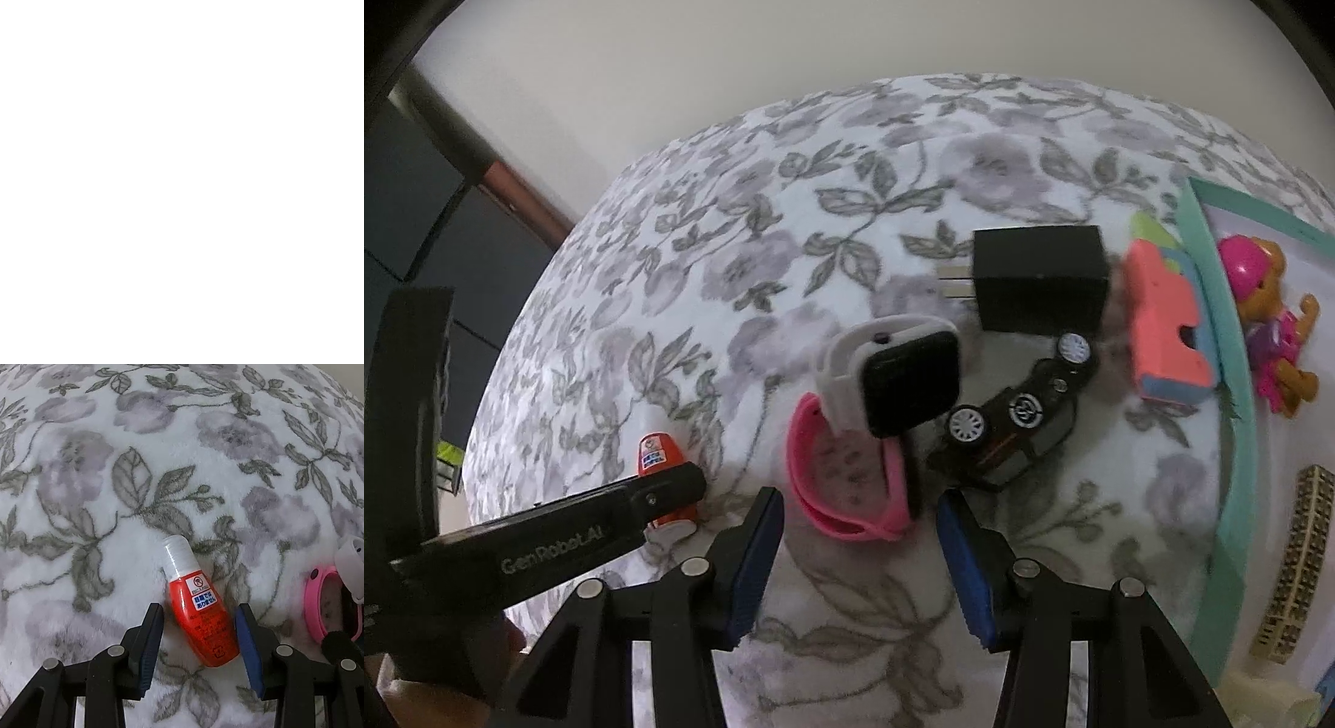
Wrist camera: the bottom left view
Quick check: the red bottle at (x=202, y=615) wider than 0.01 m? yes
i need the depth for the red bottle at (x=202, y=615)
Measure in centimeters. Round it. 11 cm
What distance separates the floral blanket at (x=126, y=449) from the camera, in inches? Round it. 6 in
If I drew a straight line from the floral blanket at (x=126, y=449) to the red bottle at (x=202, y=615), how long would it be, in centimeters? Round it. 13 cm
